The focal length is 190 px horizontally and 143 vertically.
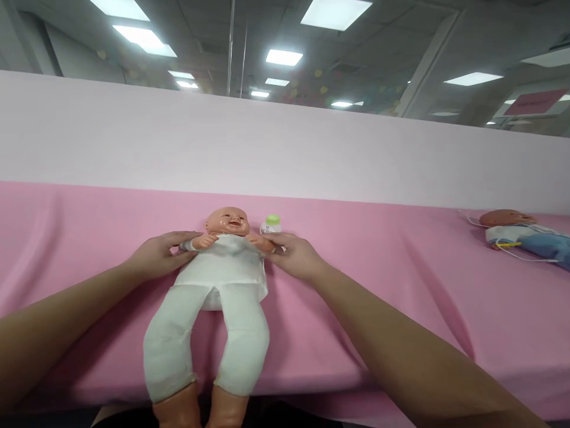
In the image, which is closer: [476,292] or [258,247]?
[258,247]

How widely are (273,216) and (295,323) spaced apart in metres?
0.311

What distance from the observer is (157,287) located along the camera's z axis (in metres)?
0.331

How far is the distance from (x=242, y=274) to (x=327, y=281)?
0.472 feet

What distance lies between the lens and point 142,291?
0.316 metres

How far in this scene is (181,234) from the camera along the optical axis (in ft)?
1.180

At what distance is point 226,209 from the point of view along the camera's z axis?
466mm

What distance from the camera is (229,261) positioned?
13.69 inches

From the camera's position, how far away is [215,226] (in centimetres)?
43.3

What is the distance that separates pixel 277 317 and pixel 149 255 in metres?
0.262

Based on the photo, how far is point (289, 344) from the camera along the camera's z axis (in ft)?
0.932

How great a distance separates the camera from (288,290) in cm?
38.6

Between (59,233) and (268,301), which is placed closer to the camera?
(268,301)

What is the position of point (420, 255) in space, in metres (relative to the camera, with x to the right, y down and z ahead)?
(0.383, 0.162, 0.632)

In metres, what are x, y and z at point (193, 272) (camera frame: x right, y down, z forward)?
(-0.164, 0.140, 0.314)

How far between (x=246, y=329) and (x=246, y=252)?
0.592 ft

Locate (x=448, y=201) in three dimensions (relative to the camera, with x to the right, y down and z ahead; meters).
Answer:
(0.949, -0.098, 1.320)

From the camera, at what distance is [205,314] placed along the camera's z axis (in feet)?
0.972

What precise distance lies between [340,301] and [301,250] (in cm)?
11.3

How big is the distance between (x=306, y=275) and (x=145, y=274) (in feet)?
0.903
